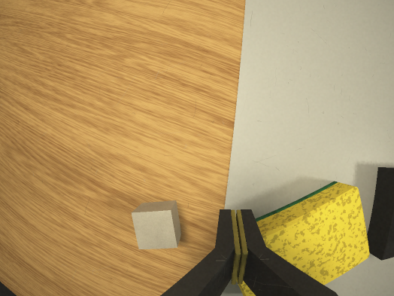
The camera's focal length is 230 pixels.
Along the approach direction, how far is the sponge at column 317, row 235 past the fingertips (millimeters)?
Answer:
36 mm
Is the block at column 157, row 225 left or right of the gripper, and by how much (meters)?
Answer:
0.047 m left
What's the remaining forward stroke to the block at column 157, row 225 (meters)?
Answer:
0.043 m
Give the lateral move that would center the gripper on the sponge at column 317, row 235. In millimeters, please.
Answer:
64 mm right
